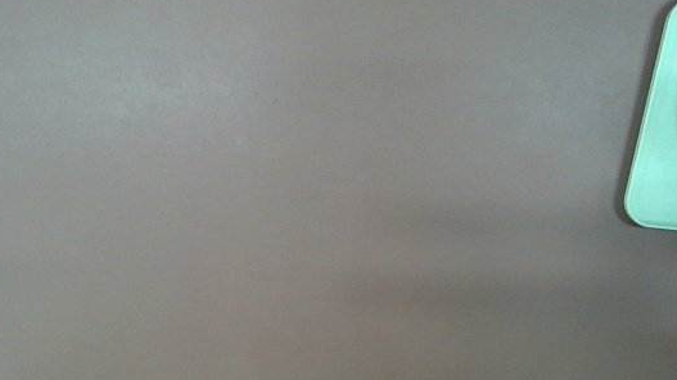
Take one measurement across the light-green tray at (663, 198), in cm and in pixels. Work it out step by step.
Real size ≈ 22.7 cm
Edges: (662, 31), (662, 227)
Size in pixels = 227 - 31 = 196 px
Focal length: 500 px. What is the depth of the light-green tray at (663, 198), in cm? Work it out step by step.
Distance = focal length × real size / size in pixels = 500 × 22.7 / 196 = 57.9 cm
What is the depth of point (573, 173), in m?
0.596
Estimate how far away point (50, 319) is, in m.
0.650
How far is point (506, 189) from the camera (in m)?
0.602
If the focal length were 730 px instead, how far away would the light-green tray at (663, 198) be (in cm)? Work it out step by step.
Distance = focal length × real size / size in pixels = 730 × 22.7 / 196 = 84.5 cm
